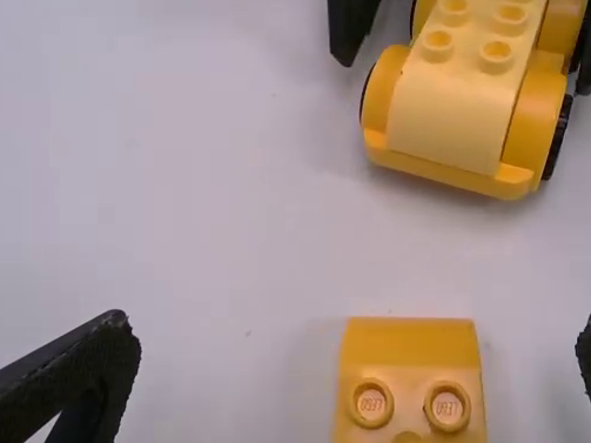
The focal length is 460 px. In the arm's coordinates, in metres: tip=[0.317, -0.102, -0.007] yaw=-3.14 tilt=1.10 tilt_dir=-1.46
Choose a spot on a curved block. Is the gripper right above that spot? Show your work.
Curved block: at (412, 384)
Where the gripper would land: (364, 352)
Offset right in the image: about 0.010 m
Offset up in the image: about -0.008 m
Image right, in the arm's axes = (cos(yaw), sin(yaw)) = (cos(-3.14), sin(-3.14)) = (-1.000, -0.002)
Image up, in the arm's axes = (-sin(yaw), cos(yaw)) = (0.002, -1.000)
Move = offset right * image right + offset up * image up = 0.010 * (-1.000, -0.002) + (-0.008) * (0.002, -1.000) = (-0.010, 0.008) m
Target = tip + move = (0.317, -0.102) + (-0.010, 0.008) = (0.307, -0.094) m
Distance to move = sqrt((-0.010)^2 + 0.008^2) = 0.013 m
Lined up (within 0.02 m)? 0.013 < 0.02, so yes
